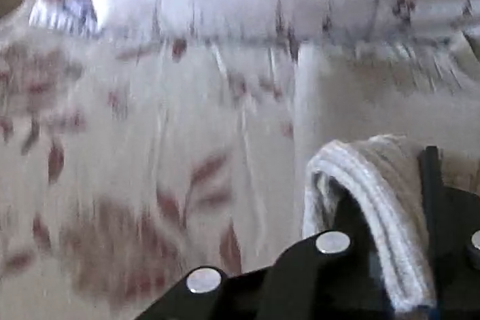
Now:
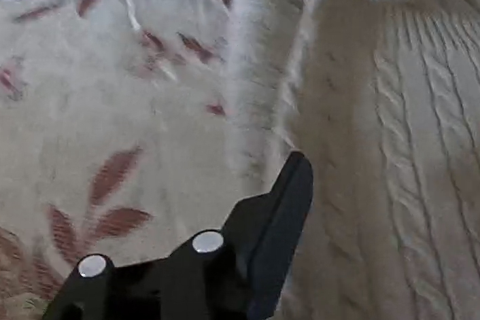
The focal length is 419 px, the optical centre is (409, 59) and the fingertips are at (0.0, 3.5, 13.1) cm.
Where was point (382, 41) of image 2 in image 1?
[413, 91]
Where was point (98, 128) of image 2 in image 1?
[196, 137]
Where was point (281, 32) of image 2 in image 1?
[336, 80]
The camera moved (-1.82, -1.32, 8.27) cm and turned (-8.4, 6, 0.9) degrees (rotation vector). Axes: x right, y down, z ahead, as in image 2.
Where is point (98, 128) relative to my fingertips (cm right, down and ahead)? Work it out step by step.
In image 1: (196, 137)
Lens distortion: too large to triangulate
Depth ≈ 16.1 cm
Right of the camera ≈ -15.2 cm
Down from the camera ≈ 3.4 cm
Offset = (right, down, depth) - fingertips = (-15.2, 3.4, 16.1) - (0.0, 3.5, 13.1) = (-15.2, -0.1, 3.0) cm
Would closing now pinch that exact spot? no
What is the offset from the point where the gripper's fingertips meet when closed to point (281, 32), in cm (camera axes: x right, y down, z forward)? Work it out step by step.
In image 1: (336, 80)
Lens distortion: too large to triangulate
Depth ≈ 20.9 cm
Right of the camera ≈ -6.6 cm
Down from the camera ≈ -1.4 cm
Offset = (right, down, depth) - fingertips = (-6.6, -1.4, 20.9) - (0.0, 3.5, 13.1) = (-6.6, -4.9, 7.8) cm
Would closing now pinch that exact spot? no
